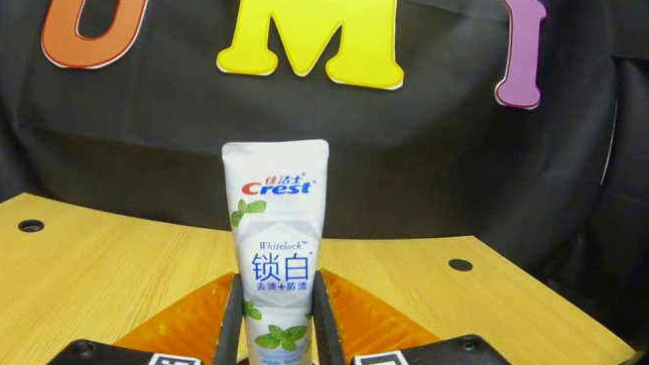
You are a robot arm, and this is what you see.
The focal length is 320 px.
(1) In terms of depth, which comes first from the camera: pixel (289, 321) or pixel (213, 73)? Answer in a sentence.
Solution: Pixel (289, 321) sits closer.
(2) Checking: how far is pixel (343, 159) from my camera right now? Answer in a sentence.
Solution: It's roughly 56.5 centimeters from the lens.
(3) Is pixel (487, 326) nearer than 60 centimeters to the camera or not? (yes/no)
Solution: Yes
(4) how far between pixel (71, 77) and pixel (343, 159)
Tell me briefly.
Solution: Around 55.3 centimeters, point to point.
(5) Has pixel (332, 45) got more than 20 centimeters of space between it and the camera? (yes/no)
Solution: Yes
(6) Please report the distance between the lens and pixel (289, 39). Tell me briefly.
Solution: Approximately 48.6 centimeters.
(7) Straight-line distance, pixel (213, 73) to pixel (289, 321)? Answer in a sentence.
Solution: I'd say 49.0 centimeters.
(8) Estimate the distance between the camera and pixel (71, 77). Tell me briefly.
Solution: Somewhere near 42.8 centimeters.
